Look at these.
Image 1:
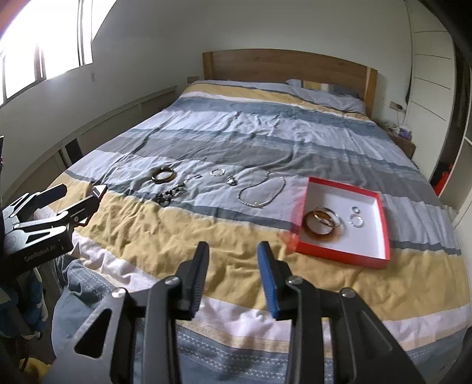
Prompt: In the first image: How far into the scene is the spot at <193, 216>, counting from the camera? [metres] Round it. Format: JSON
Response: {"answer_m": 0.40}

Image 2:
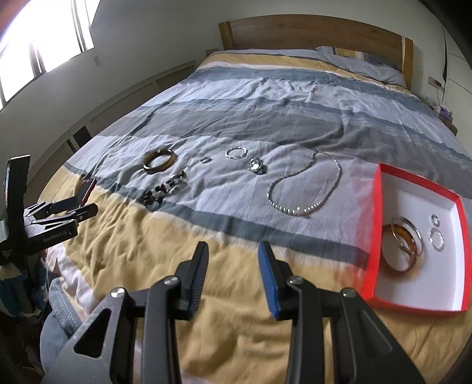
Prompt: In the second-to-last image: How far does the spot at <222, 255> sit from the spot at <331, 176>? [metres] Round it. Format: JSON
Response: {"answer_m": 0.40}

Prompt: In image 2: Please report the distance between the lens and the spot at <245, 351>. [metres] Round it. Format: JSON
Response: {"answer_m": 0.13}

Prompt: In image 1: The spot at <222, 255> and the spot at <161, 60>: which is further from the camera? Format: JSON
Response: {"answer": "spot at <161, 60>"}

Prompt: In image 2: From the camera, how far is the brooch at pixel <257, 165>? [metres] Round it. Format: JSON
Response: {"answer_m": 0.30}

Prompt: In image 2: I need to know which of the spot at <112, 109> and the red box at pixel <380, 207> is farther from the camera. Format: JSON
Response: {"answer": "spot at <112, 109>"}

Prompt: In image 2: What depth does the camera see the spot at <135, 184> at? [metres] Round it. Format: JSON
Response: {"answer_m": 0.32}

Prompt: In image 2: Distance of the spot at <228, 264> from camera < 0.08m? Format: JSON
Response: {"answer": false}

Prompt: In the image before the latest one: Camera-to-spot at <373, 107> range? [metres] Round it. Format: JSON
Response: {"answer_m": 1.29}

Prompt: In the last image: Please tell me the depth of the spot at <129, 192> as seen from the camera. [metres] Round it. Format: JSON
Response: {"answer_m": 0.31}

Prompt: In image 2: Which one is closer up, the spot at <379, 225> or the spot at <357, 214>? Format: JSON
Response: {"answer": "spot at <379, 225>"}

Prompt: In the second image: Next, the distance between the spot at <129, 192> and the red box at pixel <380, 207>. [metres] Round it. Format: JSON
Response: {"answer_m": 0.41}

